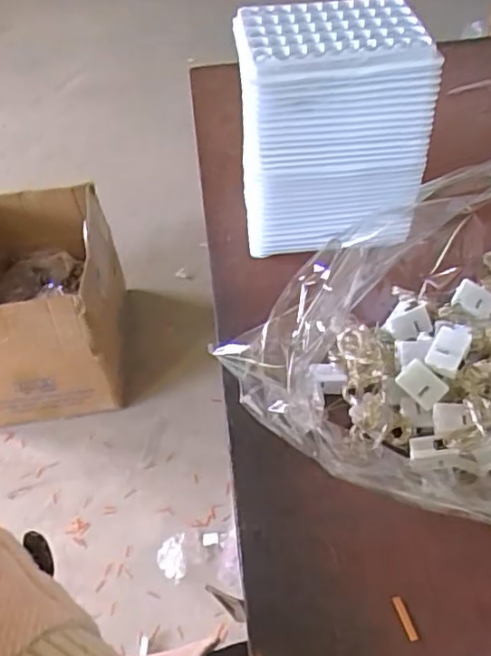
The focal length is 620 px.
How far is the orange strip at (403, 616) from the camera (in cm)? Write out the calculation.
Edge pixels: (395, 596), (415, 642)
Real size: about 2.6 cm
Apparent size = sqrt((415 - 395)^2 + (642 - 596)^2) = 50 px
Depth = focal length * real size / apparent size = 620 * 2.6 / 50 = 32.2 cm
